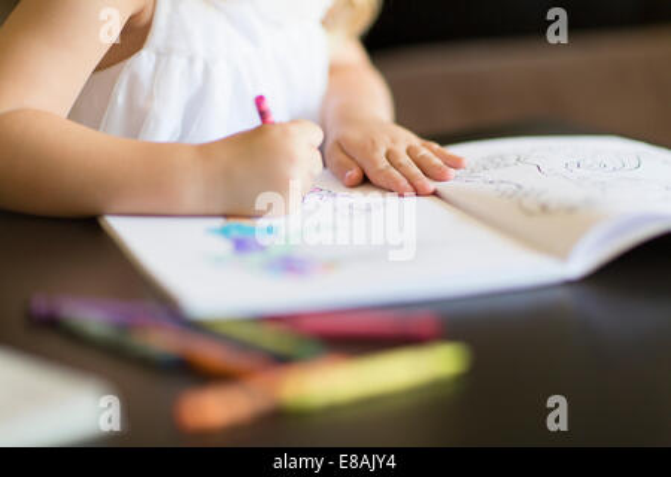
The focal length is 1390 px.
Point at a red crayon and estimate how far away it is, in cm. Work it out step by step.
Pixel: (367, 325)
Endpoints: (270, 321), (442, 327)
Apparent size = √((442 − 270)² + (327 − 321)²) = 172 px
True size ≈ 8.7 cm
Depth = focal length × true size / apparent size = 1390 × 8.7 / 172 = 70.3 cm
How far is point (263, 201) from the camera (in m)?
0.89
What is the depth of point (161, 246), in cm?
81.3
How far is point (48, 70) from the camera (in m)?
0.95
